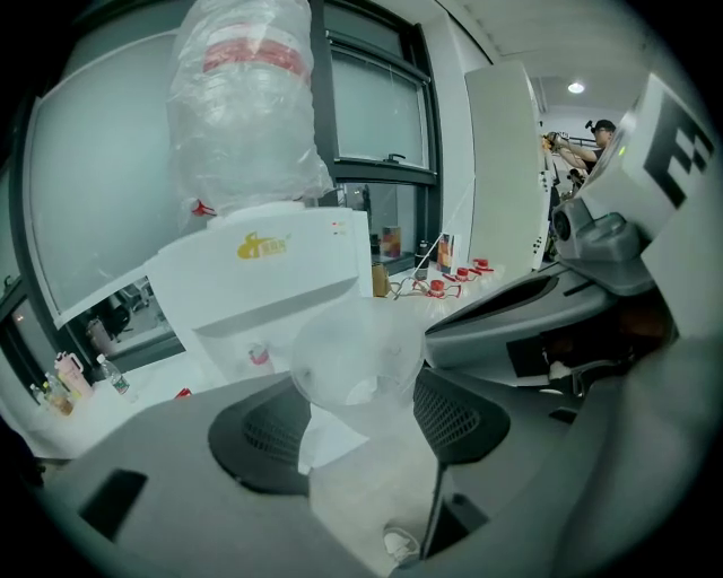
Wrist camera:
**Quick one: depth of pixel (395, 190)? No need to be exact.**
around 143 cm

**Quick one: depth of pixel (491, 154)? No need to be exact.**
around 74 cm

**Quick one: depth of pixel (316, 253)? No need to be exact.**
around 21 cm

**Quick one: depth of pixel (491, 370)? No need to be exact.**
around 7 cm

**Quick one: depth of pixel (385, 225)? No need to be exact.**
around 150 cm

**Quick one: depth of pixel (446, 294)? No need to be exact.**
around 73 cm

